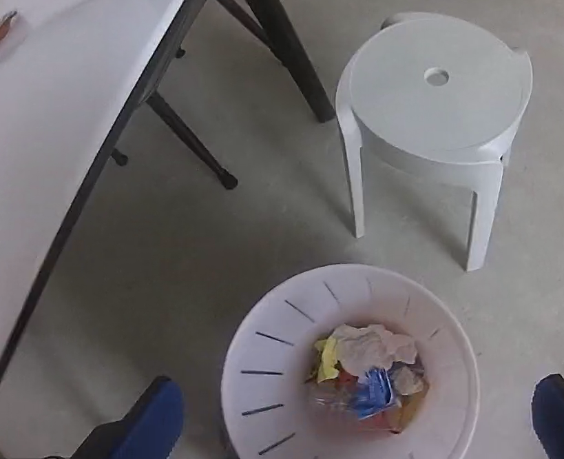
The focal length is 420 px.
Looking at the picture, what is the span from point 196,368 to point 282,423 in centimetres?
56.4

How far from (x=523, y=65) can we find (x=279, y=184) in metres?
0.67

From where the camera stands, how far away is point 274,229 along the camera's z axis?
41.00 inches

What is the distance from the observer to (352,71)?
1.978 feet

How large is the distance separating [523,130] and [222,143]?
0.81 meters

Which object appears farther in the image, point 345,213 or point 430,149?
point 345,213

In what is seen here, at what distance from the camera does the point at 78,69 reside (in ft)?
1.00

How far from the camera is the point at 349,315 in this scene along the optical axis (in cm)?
54.5

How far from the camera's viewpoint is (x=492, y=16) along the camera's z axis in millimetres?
1075

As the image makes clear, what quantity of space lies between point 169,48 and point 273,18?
1.697 feet

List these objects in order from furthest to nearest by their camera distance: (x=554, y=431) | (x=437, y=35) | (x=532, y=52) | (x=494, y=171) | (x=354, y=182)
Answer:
(x=532, y=52) > (x=354, y=182) > (x=437, y=35) > (x=494, y=171) > (x=554, y=431)

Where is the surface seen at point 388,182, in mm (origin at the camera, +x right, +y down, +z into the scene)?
(251, -113, 990)

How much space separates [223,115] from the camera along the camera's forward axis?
48.00 inches

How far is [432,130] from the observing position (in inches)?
21.02

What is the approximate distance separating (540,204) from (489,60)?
472 millimetres

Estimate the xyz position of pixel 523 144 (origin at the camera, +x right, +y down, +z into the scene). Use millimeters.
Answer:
(586, -223, 915)

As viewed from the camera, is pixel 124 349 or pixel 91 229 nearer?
pixel 124 349

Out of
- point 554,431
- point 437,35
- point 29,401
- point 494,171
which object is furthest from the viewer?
point 29,401

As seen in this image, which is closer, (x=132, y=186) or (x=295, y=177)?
(x=295, y=177)

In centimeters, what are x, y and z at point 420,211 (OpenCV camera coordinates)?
(31.7, -4.5, 94.2)

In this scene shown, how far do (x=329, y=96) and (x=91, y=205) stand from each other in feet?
2.64

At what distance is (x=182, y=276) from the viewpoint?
42.51 inches

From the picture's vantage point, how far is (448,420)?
39.4 cm
